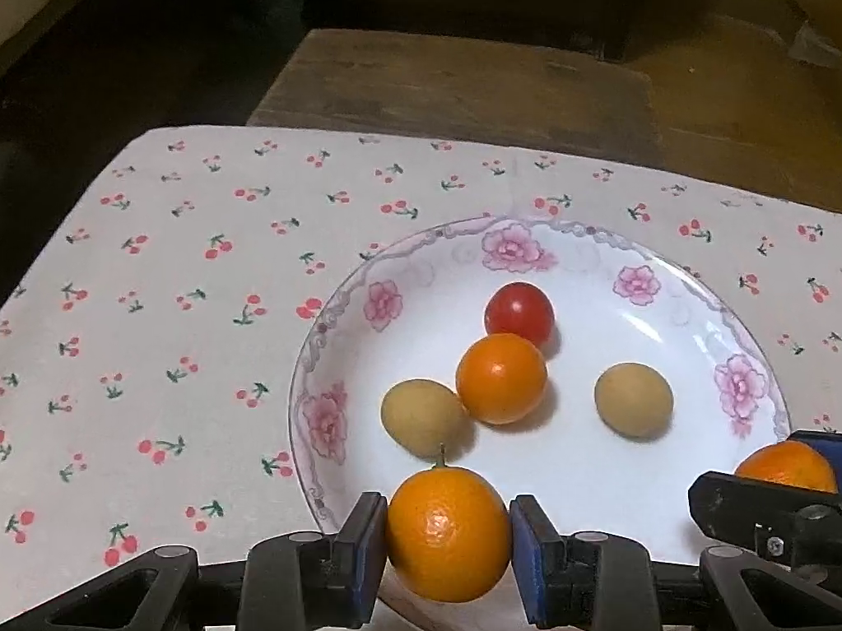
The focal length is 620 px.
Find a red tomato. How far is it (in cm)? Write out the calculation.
Pixel: (518, 315)
Edges: (488, 302), (554, 321)
Size in the image = sqrt((554 - 488)^2 + (321 - 302)^2) = 69 px
True size: about 2.7 cm
Depth = focal length * true size / size in the image = 620 * 2.7 / 69 = 24.3 cm
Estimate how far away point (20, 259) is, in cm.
29.9
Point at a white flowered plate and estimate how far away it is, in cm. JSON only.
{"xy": [743, 340], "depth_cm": 23.4}
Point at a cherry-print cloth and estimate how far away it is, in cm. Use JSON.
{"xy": [142, 307], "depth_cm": 25.8}
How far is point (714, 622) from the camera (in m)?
0.08
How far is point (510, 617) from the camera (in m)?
0.18
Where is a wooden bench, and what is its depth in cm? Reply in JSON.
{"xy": [455, 85], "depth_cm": 39.7}
